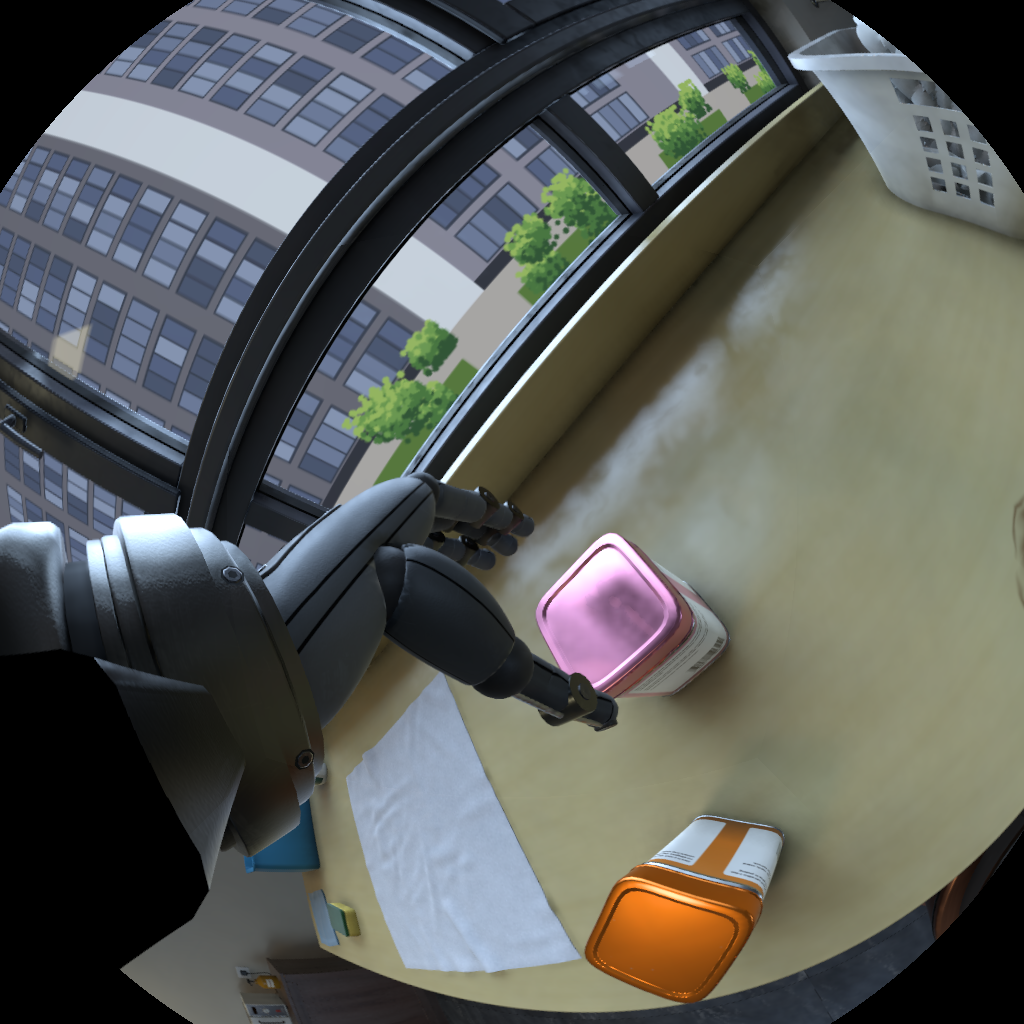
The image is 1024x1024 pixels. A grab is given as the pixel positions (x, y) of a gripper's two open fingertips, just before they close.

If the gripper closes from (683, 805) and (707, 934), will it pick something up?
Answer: No

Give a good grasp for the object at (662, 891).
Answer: [[627, 865], [778, 896]]

